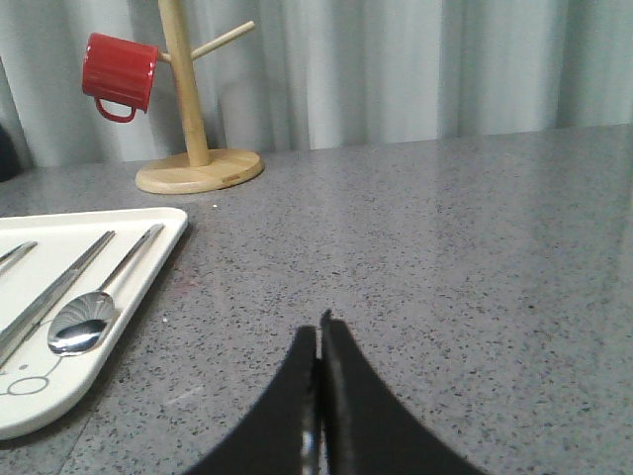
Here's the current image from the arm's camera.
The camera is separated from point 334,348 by 9.8 centimetres.
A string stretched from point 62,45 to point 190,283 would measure 46.5 centimetres.
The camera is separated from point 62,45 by 63.8 centimetres.
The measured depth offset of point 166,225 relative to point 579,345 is 18.7 centimetres.
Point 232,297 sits 32.5 centimetres from the camera.
